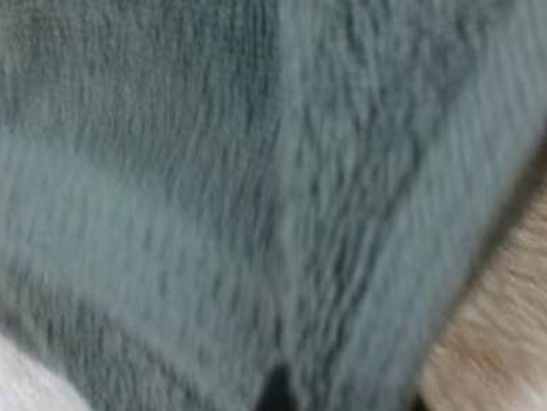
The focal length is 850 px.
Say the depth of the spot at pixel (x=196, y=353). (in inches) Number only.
6.8
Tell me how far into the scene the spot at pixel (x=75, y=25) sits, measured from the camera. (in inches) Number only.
7.2
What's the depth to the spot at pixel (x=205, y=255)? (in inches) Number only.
6.6
